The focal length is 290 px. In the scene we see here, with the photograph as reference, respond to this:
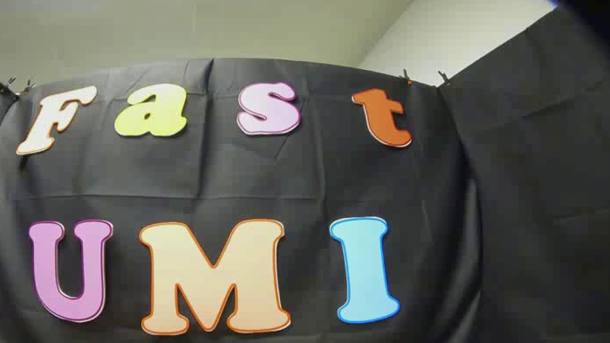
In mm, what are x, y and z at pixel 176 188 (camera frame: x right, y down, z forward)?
(-324, 41, 659)

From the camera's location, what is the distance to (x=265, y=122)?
859mm

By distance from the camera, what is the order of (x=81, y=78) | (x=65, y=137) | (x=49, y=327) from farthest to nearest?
1. (x=81, y=78)
2. (x=65, y=137)
3. (x=49, y=327)

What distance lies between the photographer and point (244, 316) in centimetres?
53.8

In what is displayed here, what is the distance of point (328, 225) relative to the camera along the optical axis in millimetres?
704

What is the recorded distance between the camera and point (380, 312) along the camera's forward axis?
0.596m

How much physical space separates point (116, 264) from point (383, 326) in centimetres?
69.4

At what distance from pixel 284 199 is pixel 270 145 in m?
0.201

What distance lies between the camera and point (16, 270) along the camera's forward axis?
0.393m

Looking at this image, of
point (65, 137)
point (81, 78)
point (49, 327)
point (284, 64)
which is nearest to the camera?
point (49, 327)

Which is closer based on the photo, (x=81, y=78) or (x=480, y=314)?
(x=480, y=314)

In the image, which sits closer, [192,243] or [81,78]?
[192,243]

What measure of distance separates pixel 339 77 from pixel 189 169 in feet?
2.418

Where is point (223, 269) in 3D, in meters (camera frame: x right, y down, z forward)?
(-0.184, 0.252, 0.583)

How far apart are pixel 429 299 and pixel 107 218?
2.924 feet

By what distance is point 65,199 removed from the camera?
0.548 meters

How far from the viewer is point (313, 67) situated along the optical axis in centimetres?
109.5

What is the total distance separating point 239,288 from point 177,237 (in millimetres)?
203

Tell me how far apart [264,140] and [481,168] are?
757 millimetres

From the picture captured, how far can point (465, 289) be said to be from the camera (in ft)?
2.208

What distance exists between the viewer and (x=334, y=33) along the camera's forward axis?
1853 mm

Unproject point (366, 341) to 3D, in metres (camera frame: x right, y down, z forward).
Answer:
(0.174, 0.454, 0.555)
